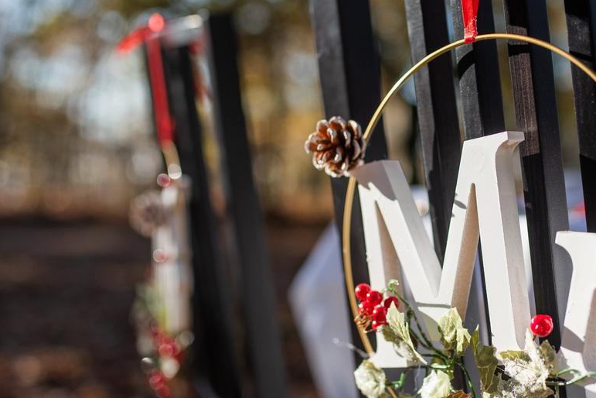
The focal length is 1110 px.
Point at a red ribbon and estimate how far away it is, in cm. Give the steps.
Location: (154, 73)
Edges: (149, 16), (168, 143)
Span in the image = √((168 - 149)² + (143 - 16)²) = 128 px
Real span ≈ 13.4 cm
Depth = focal length · real span / span in the image = 1110 · 13.4 / 128 = 116.2 cm
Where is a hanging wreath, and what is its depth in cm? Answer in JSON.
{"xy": [457, 342], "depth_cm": 64.3}
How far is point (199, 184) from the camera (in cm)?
111.1
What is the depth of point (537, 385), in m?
0.61
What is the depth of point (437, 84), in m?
0.69
